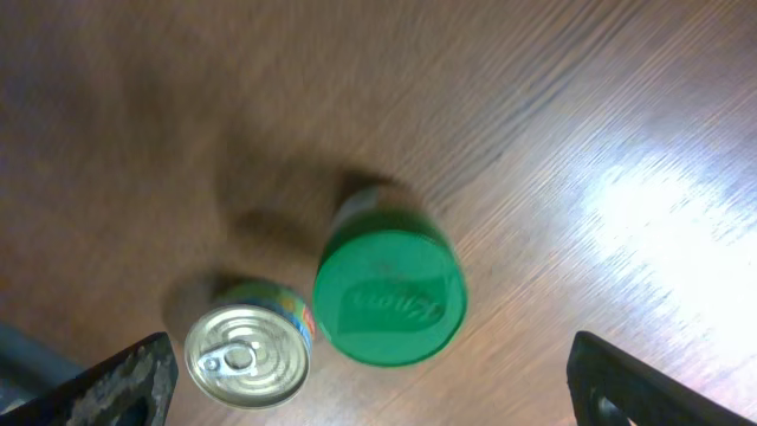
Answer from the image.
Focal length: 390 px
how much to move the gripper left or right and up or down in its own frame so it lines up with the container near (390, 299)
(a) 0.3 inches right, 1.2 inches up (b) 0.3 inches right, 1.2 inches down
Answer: (b)
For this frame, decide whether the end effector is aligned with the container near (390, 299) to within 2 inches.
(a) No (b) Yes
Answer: (b)
